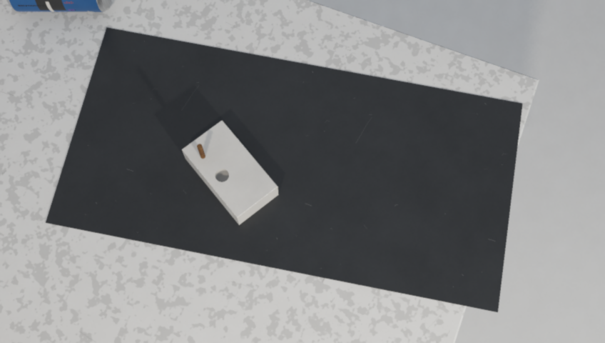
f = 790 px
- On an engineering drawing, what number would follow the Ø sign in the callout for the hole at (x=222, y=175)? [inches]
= 0.6
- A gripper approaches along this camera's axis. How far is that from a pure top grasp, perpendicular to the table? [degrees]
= 19
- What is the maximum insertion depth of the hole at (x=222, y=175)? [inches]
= 0.6
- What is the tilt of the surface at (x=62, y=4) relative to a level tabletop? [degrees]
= 83
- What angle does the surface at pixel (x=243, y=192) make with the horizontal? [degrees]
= 0
